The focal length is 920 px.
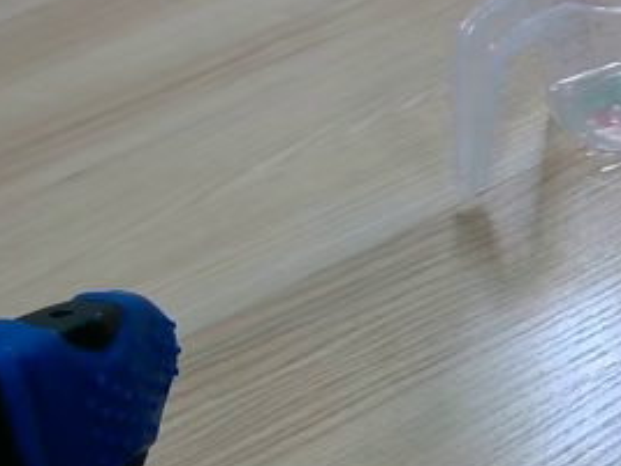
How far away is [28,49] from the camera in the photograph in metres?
0.593

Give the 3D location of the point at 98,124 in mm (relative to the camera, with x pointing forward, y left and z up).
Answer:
(521, 112, 58)

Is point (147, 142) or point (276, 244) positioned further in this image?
point (147, 142)

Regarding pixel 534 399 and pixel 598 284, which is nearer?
pixel 534 399

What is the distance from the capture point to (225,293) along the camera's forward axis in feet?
1.341

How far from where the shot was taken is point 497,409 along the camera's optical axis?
330 millimetres

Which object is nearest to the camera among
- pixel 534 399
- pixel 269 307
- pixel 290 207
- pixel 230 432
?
pixel 534 399

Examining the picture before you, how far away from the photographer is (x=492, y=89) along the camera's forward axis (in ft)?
1.221

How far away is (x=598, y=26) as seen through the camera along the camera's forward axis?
350mm

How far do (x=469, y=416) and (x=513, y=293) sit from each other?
0.060 metres

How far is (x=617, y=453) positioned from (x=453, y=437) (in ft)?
0.197

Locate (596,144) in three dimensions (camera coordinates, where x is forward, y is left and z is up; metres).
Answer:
(0.406, -0.130, 0.041)

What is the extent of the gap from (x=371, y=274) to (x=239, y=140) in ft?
0.411

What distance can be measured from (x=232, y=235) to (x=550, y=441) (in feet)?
0.602

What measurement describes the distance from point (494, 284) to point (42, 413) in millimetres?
299

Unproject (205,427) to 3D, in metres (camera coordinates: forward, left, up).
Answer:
(0.361, 0.040, -0.076)

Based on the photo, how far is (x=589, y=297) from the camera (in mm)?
353

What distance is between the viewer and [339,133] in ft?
1.525

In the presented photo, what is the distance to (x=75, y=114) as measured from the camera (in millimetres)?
532

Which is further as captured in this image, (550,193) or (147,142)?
(147,142)

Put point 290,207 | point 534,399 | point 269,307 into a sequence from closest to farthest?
point 534,399 < point 269,307 < point 290,207

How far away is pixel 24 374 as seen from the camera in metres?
0.088

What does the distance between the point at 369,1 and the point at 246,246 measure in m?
0.194
